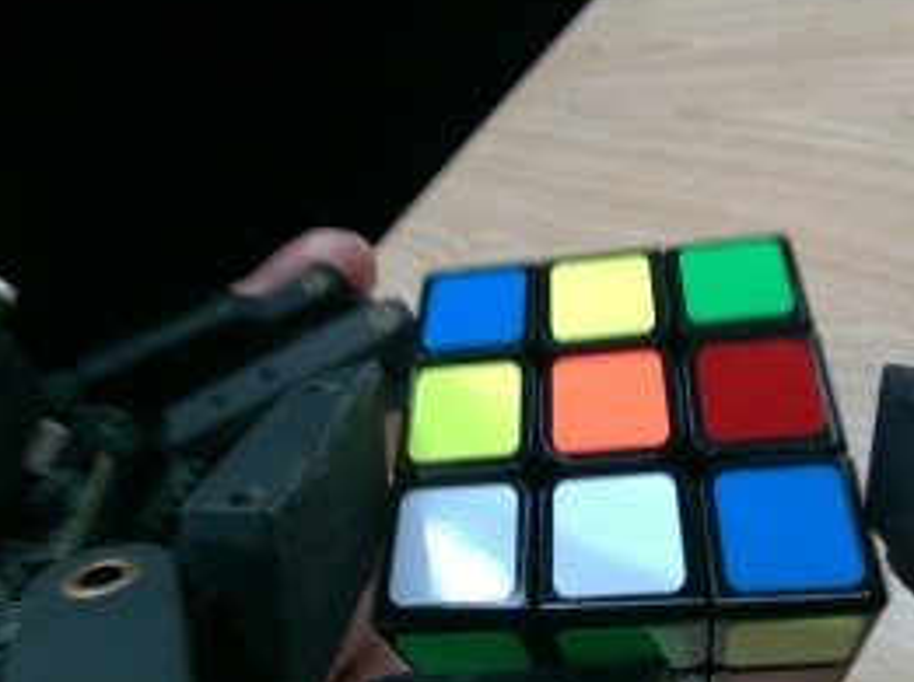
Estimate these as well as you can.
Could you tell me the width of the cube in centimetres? About 5.2 cm across.
